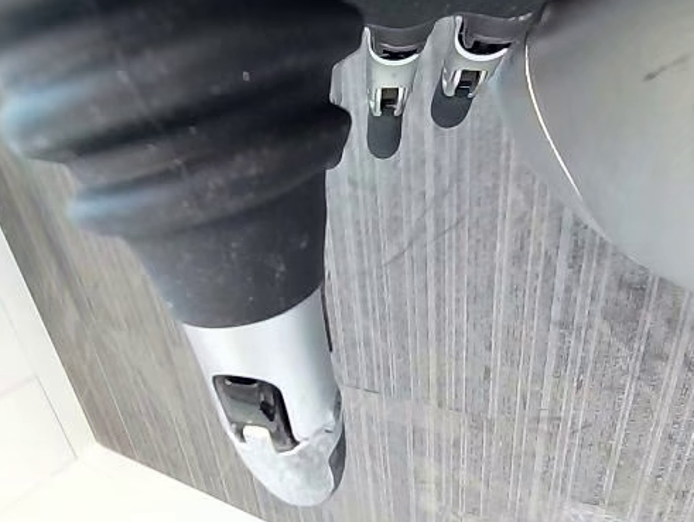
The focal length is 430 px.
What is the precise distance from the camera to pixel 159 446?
1.265 meters

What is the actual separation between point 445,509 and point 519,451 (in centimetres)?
22.2

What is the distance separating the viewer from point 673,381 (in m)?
0.595

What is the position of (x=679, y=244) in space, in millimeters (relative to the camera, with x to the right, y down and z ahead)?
(68, -3, 96)

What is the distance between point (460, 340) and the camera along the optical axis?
69.5 cm

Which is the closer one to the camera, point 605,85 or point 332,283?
point 605,85

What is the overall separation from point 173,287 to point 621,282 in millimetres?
643

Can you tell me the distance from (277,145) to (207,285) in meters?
0.022

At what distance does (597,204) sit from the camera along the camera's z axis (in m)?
0.115

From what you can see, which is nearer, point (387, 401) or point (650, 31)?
point (650, 31)

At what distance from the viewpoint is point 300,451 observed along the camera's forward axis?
0.079 meters

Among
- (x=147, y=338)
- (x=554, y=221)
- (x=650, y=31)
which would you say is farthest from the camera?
(x=147, y=338)

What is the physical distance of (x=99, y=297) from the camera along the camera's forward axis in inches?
44.61

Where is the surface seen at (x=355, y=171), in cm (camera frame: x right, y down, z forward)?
(1.1, -13.8, 68.0)

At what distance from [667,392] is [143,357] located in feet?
3.696

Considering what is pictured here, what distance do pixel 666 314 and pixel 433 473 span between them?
0.469 meters

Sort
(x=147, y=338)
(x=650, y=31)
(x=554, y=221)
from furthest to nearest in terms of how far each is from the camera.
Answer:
(x=147, y=338), (x=554, y=221), (x=650, y=31)

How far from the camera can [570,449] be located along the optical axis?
2.221 feet

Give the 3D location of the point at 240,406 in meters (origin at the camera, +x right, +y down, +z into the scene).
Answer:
(-0.019, 0.026, 0.074)

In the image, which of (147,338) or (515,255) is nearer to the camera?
(515,255)

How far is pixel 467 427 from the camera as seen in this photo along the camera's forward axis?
0.743 meters

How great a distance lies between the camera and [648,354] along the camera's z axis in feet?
1.957
